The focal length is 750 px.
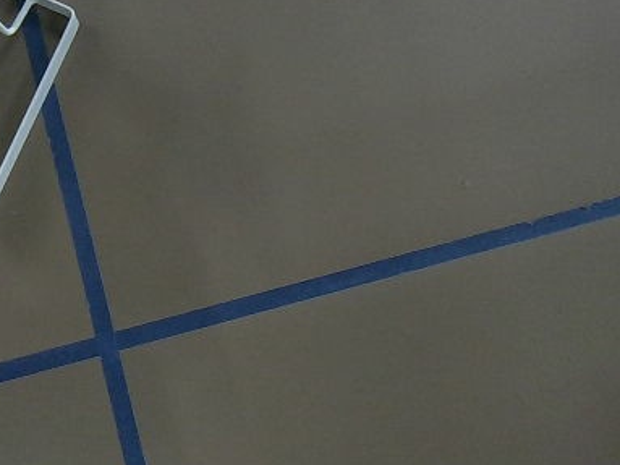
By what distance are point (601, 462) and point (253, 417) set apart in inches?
7.22

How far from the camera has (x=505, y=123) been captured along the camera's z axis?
0.424 metres

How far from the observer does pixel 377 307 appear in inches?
15.87

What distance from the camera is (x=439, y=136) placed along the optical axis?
0.418m

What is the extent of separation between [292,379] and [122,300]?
98 millimetres

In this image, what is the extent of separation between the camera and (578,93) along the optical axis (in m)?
0.432

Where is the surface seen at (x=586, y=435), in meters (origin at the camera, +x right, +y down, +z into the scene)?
(0.144, 0.106, 0.411)

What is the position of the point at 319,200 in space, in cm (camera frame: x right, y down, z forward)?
(0.5, -1.7, 40.5)

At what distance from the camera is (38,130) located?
1.274 feet

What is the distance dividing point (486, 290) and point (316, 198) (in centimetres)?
10.3

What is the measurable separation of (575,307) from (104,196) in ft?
0.844

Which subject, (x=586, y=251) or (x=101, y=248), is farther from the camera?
(x=586, y=251)

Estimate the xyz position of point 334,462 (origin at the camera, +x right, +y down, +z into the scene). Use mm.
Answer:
(12, 118, 391)

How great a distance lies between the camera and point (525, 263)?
1.368 feet

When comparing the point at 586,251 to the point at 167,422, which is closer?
the point at 167,422

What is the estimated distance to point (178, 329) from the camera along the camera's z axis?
38.7 cm

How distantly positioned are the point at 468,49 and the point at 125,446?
282 mm

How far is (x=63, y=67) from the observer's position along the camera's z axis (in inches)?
15.52

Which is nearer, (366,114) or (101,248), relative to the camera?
(101,248)

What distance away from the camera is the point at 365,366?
0.399 m

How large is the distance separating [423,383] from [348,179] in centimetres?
11.4
